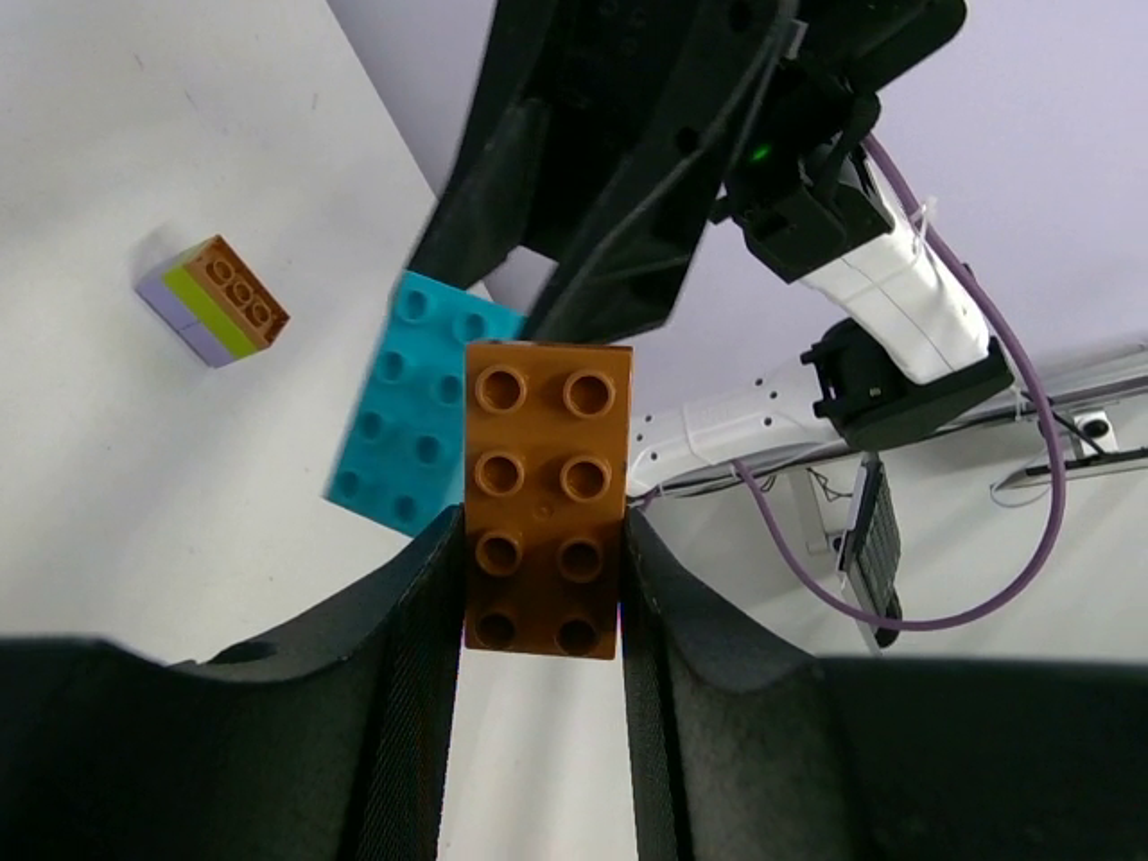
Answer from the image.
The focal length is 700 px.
Prompt: Would the orange brick near (x=547, y=408) make it through a 5 centimeters-wide passage? True or false?
Response: true

Prompt: the depth at the orange brick near (x=547, y=408)? Reply in plain English.
Response: As far as I can tell, the orange brick near (x=547, y=408) is 12.7 centimeters from the camera.

Prompt: The orange brick near (x=547, y=408): how long? Reply in plain English.
Response: Along its longest axis, the orange brick near (x=547, y=408) measures 5.9 centimeters.

Prompt: Looking at this photo, what's the depth of the lime green brick near (x=176, y=278)? Reply in plain English.
Response: Measured from the camera, the lime green brick near (x=176, y=278) is 39.6 centimeters away.

